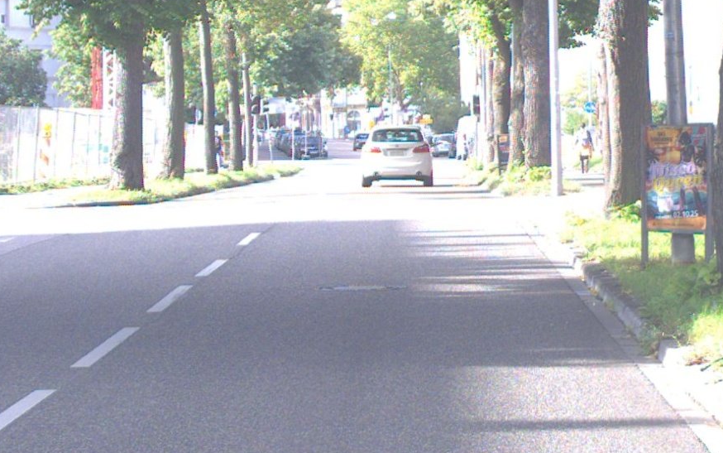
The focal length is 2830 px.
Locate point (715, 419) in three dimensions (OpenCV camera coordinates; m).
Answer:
(1.74, 0.94, 13.89)

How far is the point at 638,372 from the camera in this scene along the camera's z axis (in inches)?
643

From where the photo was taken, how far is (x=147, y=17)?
58.4m

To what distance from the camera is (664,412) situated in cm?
1432

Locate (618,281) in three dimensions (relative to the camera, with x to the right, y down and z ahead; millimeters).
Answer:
(2183, 463, 24070)

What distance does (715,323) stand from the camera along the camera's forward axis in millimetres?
17250

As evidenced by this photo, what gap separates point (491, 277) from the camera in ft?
83.0

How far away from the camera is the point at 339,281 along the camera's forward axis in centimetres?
2495

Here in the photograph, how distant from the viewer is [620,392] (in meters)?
15.4

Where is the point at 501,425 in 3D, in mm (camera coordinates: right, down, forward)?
(676, 953, 13707)

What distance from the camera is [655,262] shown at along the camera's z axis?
24.6 metres

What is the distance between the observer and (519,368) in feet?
56.1
